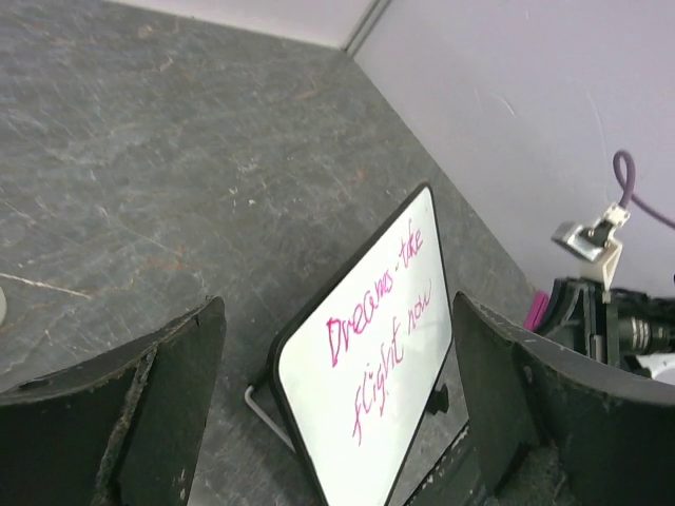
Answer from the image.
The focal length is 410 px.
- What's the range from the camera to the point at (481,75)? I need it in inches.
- Roughly 31.4in from the viewpoint.
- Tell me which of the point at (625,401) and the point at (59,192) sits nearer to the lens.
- That would be the point at (625,401).
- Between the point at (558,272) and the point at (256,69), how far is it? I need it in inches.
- Around 26.0in, point to point.
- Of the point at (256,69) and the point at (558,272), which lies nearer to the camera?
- Should be the point at (256,69).
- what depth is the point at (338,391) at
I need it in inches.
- 10.9in.
